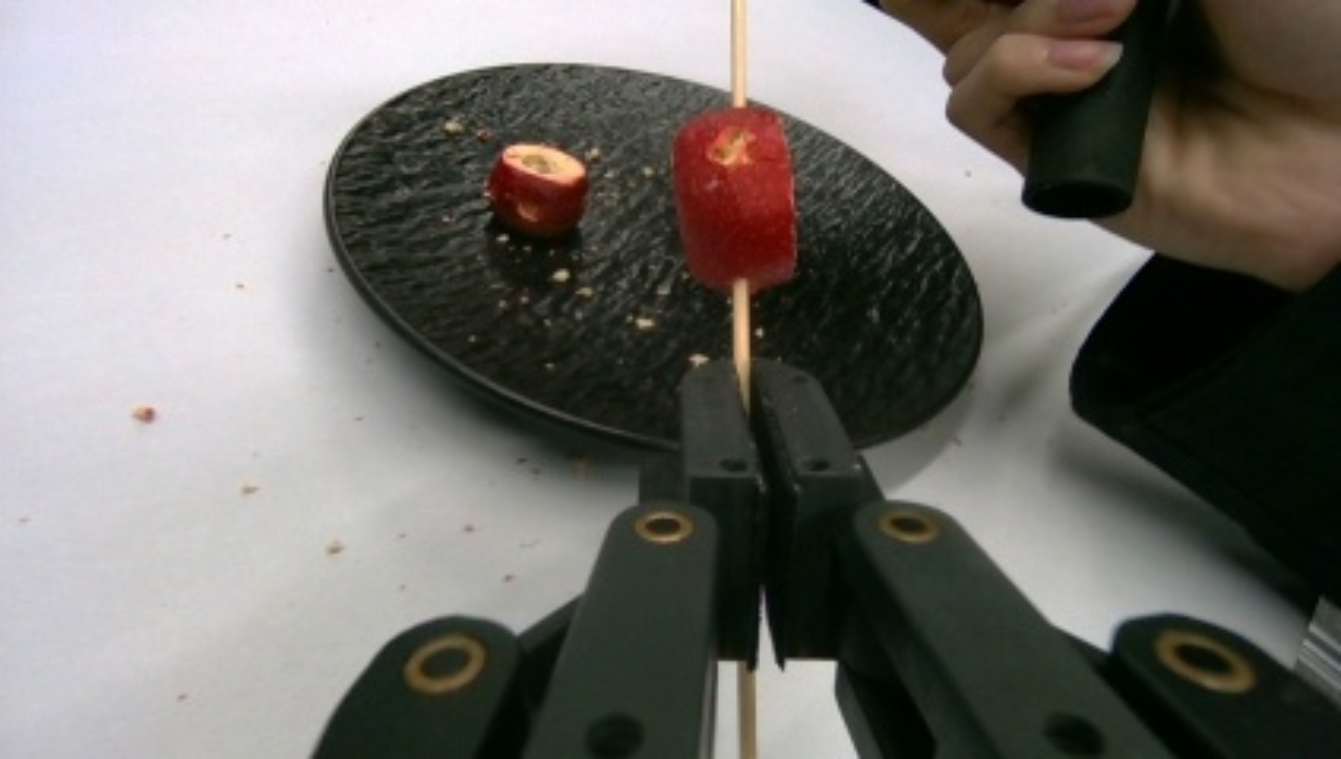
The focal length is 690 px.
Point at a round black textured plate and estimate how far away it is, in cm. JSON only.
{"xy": [883, 298], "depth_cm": 22.9}
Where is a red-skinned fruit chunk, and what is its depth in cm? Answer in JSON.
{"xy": [735, 197], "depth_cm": 10.0}
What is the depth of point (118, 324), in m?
0.17
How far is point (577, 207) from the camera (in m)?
0.21
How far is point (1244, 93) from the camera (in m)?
0.16
